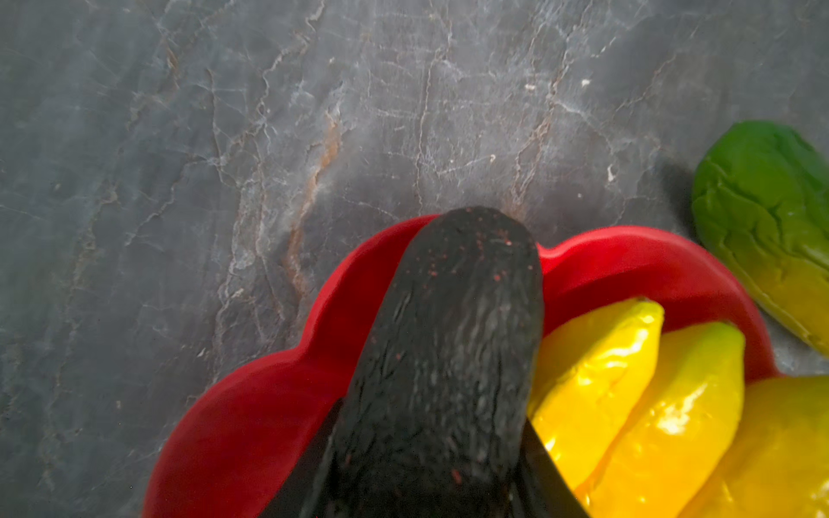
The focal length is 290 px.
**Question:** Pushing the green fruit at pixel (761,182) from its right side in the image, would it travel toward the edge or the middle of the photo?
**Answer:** the middle

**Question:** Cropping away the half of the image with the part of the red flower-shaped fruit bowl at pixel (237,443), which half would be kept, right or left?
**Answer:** right

